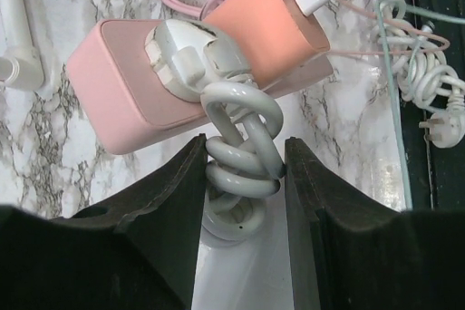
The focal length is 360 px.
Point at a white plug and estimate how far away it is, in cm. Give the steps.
Pixel: (447, 128)
Edge pixels: (443, 112), (443, 148)
Apparent size = 148 - 112 = 36 px
True size ~ 3.3 cm
Depth = focal length * true size / apparent size = 360 * 3.3 / 36 = 33.0 cm
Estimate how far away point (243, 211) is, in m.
0.148
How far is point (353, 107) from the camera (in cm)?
38.0
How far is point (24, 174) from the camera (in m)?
0.405
